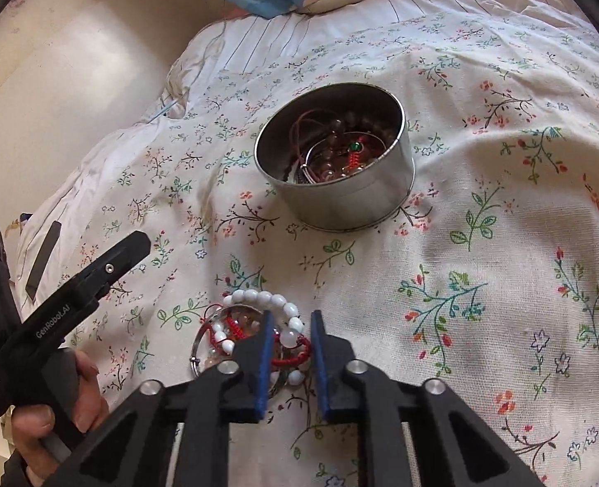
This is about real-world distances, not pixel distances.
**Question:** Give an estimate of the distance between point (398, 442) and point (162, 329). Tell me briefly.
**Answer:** Roughly 17.2 cm in a straight line.

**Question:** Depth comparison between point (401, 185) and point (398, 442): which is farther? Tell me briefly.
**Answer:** Probably point (401, 185).

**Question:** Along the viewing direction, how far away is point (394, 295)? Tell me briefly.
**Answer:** Estimated at 11.4 cm.

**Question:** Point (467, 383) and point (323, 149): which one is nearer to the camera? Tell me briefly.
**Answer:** Point (467, 383) is the nearer one.

